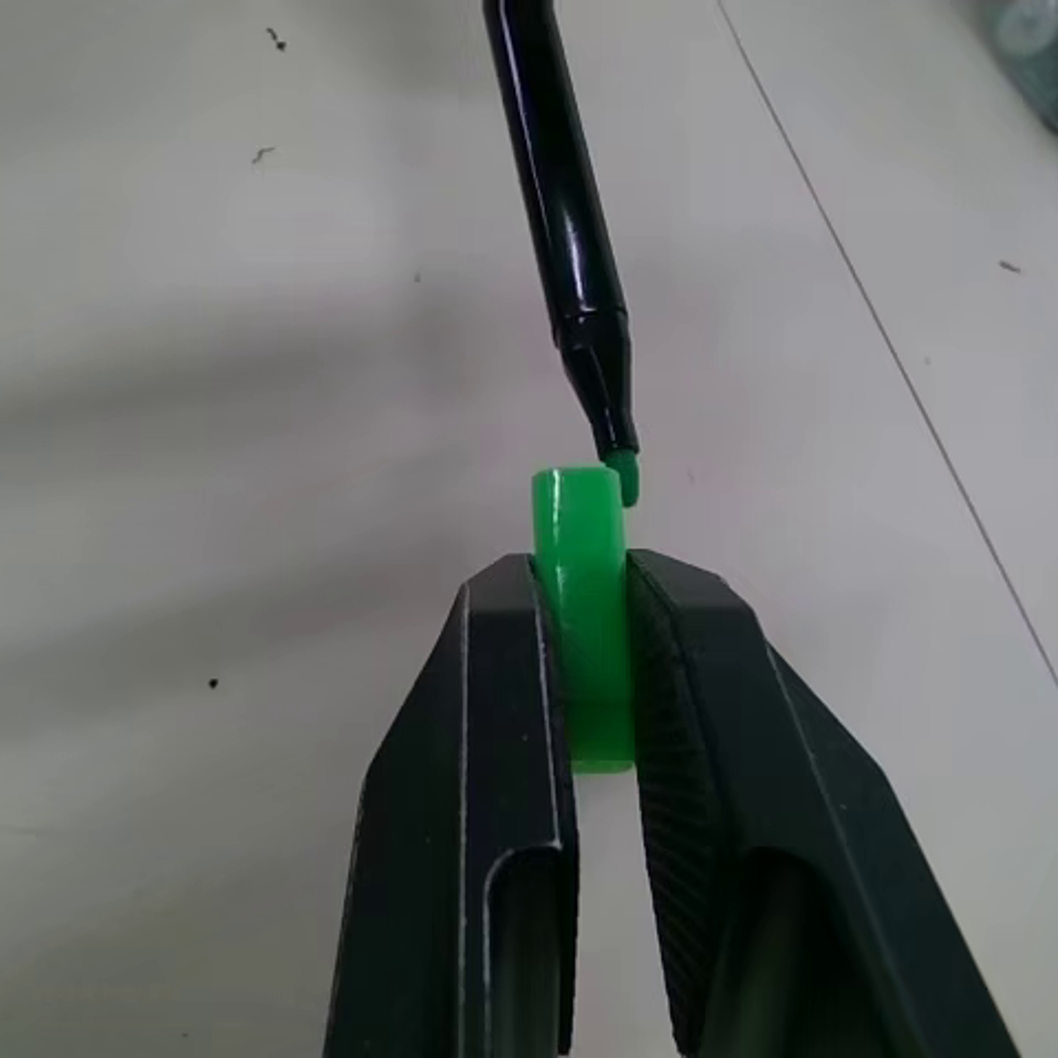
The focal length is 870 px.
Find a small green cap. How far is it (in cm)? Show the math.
Location: (580, 589)
Edges: (576, 467), (590, 773)
Apparent size = sqrt((590 - 576)^2 + (773 - 467)^2) = 306 px
True size: about 3.4 cm
Depth = focal length * true size / apparent size = 870 * 3.4 / 306 = 9.7 cm
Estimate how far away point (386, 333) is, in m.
0.191
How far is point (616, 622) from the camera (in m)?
0.092
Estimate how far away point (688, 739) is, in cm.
6.7
